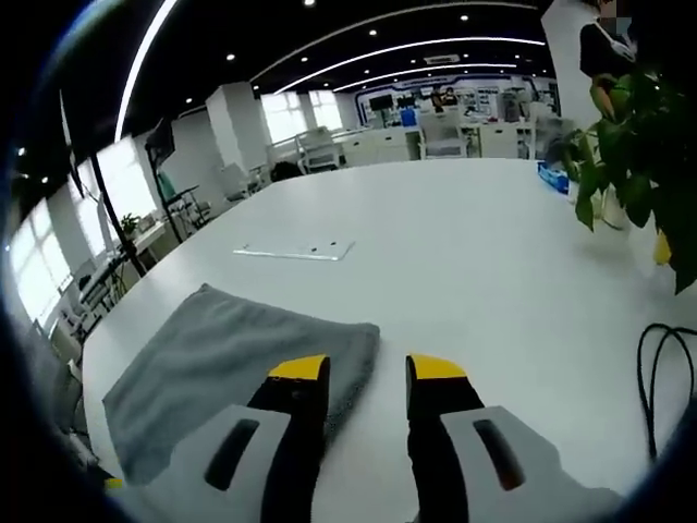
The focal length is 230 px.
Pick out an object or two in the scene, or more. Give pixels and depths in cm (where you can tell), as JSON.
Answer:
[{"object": "potted plant", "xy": [637, 153]}, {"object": "towel", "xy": [218, 354], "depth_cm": 22.4}, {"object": "clear strip", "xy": [292, 251]}]

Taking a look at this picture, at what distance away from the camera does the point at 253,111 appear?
3.698 metres

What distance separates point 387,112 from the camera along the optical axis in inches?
193.08

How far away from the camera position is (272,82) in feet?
13.611

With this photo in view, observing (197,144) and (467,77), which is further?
(467,77)

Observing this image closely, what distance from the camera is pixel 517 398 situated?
12.0 cm

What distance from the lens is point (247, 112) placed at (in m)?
3.592

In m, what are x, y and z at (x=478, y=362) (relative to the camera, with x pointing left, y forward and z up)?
(-0.098, 0.160, -0.089)

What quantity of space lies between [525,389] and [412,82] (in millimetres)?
7375

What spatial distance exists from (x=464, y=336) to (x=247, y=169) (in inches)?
179.72

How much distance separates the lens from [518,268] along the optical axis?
0.763 feet

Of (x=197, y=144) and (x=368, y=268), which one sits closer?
(x=368, y=268)

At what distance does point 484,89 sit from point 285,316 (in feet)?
23.569

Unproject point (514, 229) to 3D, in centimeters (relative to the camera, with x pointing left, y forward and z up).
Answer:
(-23.8, 30.0, 4.0)

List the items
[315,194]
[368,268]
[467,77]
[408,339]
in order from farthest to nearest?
[467,77] → [315,194] → [368,268] → [408,339]

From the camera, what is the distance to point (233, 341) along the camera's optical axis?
24.0 centimetres

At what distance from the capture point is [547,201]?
34.7cm

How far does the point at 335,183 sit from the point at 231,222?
382 mm
